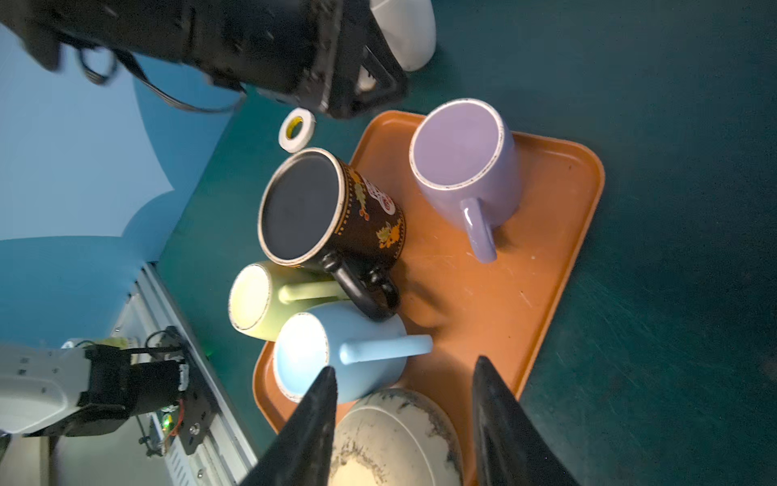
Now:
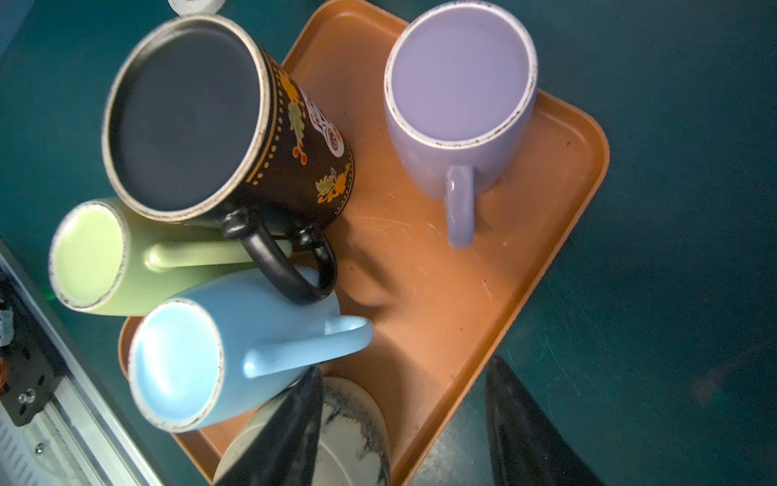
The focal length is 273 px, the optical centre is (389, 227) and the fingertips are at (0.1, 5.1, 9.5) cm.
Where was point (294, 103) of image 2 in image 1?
[357, 183]
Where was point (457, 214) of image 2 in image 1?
[476, 236]
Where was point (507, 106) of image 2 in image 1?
[488, 154]
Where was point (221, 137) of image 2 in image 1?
[319, 211]
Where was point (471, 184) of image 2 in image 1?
[479, 211]
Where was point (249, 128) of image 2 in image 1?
[334, 202]
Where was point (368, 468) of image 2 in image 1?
[436, 446]
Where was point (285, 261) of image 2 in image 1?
[360, 286]
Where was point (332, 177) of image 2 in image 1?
[387, 228]
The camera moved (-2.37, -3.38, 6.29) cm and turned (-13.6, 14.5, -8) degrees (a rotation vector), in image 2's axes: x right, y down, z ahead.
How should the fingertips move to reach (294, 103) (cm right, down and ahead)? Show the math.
Same point in image 1: (357, 183)
Lens distortion: small
Without the rotation = (357, 183) rotated by (13.6, -14.5, 8) degrees = (290, 97)
Parallax in y = 97 − 103 = -6 px, too small to triangulate
Depth ≈ 14.5 cm
Right of the camera ≈ -5.1 cm
Down from the camera ≈ -6.2 cm
Offset = (right, down, depth) − fingertips = (-5.1, -6.2, 14.5) − (0.1, 5.1, 9.5) = (-5.2, -11.3, 5.0) cm
Between the fingers? no
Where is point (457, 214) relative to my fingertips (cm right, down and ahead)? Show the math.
Same point in image 1: (476, 236)
Lens distortion: small
Without the rotation = (476, 236) rotated by (13.6, -14.5, 8) degrees = (407, 178)
Parallax in x = 407 − 457 = -50 px
Pixels from centre = 407 − 389 = 18 px
Depth = (focal length × move right − pixels from centre × move ahead) ÷ parallax = (273 × (-2.37) − 18 × 6.29) ÷ (-50) = (-647.01 − 113.22) ÷ (-50) = -760.23 ÷ (-50) = 15.2 cm
Right of the camera = (x − centre x) × depth ÷ focal length = (457 − 389) × 15.2 ÷ 273 = 3.8 cm
Down from the camera = (y − centre y) × depth ÷ focal length = (214 − 227) × 15.2 ÷ 273 = -0.7 cm
Offset = (right, down, depth) − fingertips = (3.8, -0.7, 15.2) − (0.1, 5.1, 9.5) = (3.7, -5.8, 5.7) cm
Between the fingers? no
